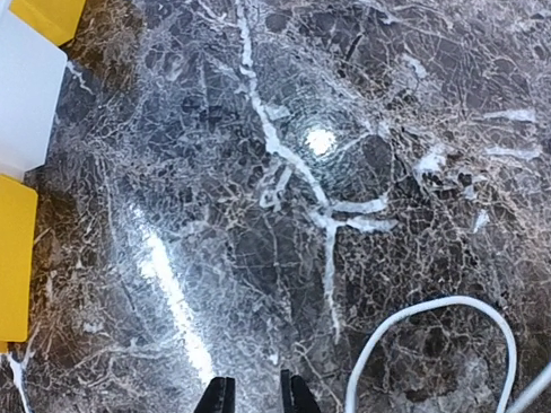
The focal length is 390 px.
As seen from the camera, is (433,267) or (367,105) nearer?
(433,267)

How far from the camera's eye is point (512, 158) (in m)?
0.133

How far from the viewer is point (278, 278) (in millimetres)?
155

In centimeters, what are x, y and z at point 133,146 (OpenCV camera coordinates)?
(-8.0, -3.4, 20.7)

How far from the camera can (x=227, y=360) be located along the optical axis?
15.2 centimetres

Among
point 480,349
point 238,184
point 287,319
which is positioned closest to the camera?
point 480,349

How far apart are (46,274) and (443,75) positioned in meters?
0.242

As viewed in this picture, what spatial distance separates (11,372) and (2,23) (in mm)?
238

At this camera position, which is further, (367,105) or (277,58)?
(277,58)

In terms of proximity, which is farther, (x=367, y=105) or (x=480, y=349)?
(x=367, y=105)

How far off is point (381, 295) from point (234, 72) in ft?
0.435

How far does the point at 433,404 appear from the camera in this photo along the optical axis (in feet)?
0.393

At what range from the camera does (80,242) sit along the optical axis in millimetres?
202

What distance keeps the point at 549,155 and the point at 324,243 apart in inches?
3.91

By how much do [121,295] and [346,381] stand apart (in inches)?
4.57

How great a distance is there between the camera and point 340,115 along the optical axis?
166 millimetres

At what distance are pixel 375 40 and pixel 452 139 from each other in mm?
63

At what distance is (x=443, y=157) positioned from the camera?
0.144m

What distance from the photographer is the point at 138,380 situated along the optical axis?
16.4 cm

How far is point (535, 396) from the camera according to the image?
0.348 ft

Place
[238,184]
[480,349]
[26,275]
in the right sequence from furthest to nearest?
[26,275], [238,184], [480,349]

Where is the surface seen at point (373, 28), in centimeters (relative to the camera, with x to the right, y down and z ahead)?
(4.9, -8.6, 17.2)

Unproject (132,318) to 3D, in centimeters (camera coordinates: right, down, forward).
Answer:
(-6.9, 5.5, 17.5)
